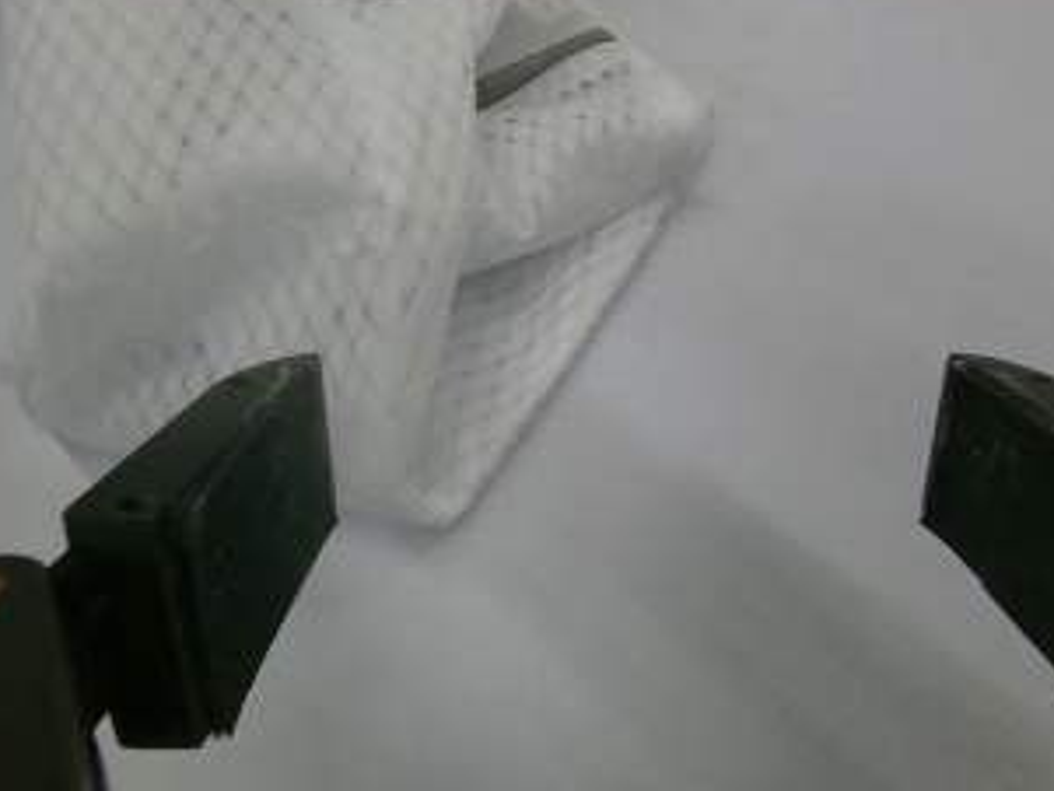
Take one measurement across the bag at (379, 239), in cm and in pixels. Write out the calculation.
Real size ≈ 12.9 cm
Edges: (29, 239), (653, 239)
Apparent size = 653 − 29 = 624 px
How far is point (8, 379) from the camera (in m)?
0.18
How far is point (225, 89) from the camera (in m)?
0.14
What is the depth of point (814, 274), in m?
0.17
